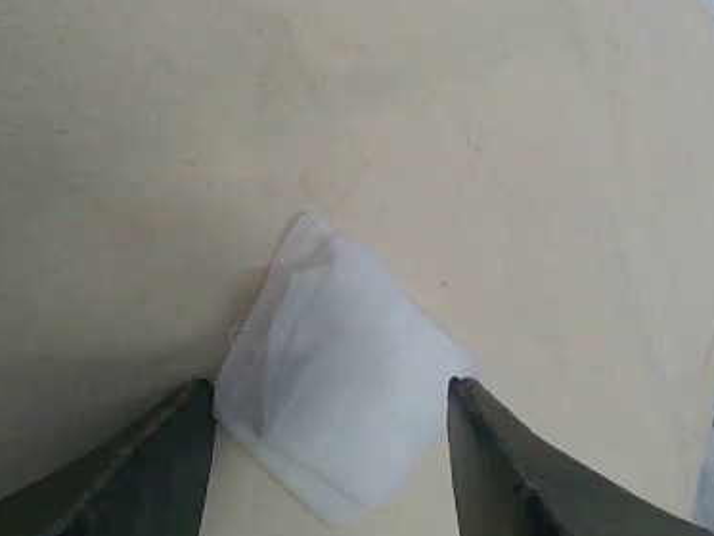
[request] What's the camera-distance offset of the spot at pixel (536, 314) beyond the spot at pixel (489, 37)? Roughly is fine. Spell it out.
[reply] forty-four millimetres
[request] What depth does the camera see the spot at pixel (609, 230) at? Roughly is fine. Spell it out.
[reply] two hundred sixty-eight millimetres
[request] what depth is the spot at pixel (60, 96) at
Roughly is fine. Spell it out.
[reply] one hundred eighteen millimetres
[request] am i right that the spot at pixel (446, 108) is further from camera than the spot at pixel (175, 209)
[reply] yes
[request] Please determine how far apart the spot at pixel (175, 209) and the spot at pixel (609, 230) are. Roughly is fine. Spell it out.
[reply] one hundred eighty millimetres
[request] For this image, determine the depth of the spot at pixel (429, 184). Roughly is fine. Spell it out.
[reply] one hundred ninety millimetres
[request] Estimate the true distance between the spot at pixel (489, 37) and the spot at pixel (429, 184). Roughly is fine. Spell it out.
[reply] forty-four millimetres
